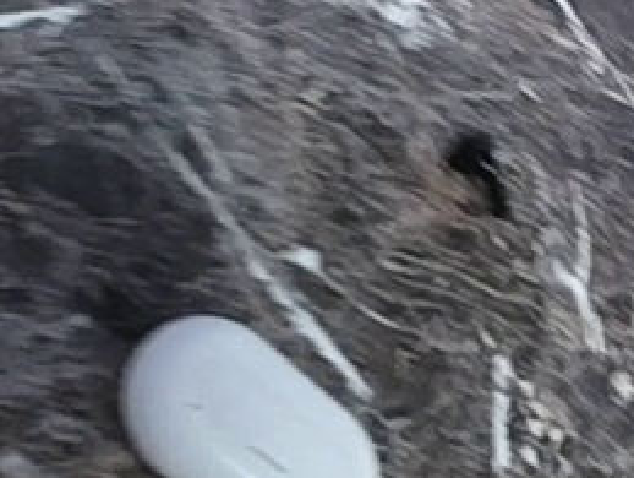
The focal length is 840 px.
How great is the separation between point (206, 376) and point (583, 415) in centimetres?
16.0

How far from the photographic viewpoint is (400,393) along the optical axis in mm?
236

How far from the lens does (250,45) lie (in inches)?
9.79

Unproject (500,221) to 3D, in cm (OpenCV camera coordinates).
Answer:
(6.4, -0.6, 28.8)

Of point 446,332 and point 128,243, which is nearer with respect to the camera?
point 128,243

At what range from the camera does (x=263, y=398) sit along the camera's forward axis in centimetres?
18.3

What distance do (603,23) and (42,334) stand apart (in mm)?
313

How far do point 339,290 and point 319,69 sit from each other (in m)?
0.072

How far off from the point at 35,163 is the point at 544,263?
18.1 centimetres

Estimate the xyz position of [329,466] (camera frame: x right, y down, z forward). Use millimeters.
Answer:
(3, 52, 187)

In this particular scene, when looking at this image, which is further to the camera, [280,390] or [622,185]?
[622,185]

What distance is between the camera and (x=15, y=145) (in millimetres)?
194

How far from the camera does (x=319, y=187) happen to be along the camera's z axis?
245mm

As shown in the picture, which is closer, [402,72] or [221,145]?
[221,145]

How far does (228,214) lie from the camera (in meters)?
0.223

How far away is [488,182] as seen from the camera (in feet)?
0.910

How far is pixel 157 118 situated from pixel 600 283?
0.183 m

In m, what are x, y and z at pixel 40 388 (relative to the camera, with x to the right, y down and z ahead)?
(-0.062, 0.033, 0.178)

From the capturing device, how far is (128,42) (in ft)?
0.732

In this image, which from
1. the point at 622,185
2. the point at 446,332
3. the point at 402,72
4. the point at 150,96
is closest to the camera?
the point at 150,96

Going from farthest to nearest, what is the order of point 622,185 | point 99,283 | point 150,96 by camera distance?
point 622,185, point 150,96, point 99,283

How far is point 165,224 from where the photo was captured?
21.2 cm

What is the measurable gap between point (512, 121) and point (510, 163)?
0.020 meters
